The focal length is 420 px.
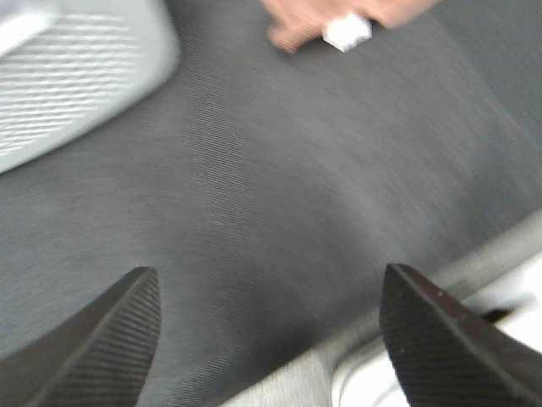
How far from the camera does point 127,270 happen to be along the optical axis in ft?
1.052

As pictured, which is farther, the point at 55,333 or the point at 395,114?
the point at 395,114

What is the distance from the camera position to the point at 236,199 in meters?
0.331

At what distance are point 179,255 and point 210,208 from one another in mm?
43

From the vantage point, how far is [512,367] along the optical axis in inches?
2.80

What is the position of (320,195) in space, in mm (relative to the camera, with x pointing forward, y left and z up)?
(330, -39, 6)

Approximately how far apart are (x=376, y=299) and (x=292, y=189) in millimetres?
103

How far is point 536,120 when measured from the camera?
33.9cm

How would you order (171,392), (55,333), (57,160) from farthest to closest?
(57,160) > (171,392) > (55,333)

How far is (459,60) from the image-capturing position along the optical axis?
353 mm

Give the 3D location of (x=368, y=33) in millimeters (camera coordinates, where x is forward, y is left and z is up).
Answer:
(361, -85, 147)

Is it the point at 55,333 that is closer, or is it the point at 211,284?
the point at 55,333

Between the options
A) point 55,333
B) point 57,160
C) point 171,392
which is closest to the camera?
point 55,333

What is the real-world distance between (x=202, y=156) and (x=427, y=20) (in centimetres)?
22.8

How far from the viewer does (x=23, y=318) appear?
1.032 ft

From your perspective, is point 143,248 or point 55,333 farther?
point 143,248

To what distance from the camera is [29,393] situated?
0.063 meters

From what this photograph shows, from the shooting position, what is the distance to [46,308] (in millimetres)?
316

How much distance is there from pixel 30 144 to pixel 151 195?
0.305 ft

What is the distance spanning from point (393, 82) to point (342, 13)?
7.4 cm

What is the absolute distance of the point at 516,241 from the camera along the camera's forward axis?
0.317 metres

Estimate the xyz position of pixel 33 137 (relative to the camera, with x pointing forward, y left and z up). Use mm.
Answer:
(300, 170, 47)

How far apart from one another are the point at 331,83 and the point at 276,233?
0.136 meters
